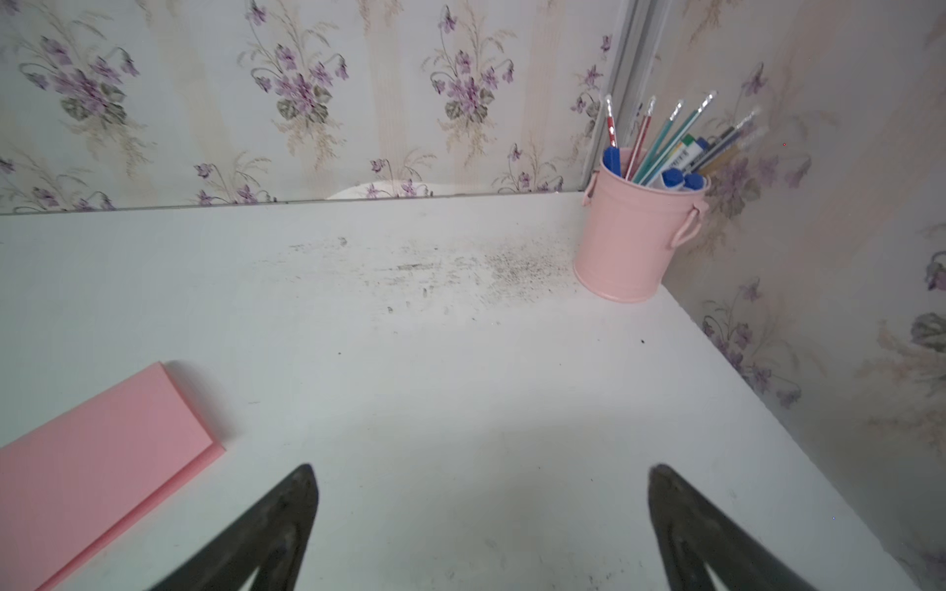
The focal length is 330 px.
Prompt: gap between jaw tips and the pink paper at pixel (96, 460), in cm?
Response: 27.4

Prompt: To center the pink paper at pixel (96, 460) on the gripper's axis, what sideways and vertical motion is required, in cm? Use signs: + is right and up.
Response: -24.4, -9.6

